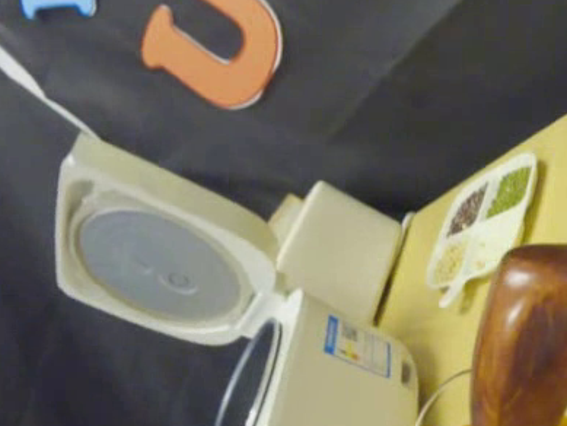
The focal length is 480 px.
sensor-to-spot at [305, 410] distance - 32 cm
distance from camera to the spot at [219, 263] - 44 cm
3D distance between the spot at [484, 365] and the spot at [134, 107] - 91 cm
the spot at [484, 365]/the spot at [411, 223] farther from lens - the spot at [411, 223]
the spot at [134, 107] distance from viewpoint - 88 cm
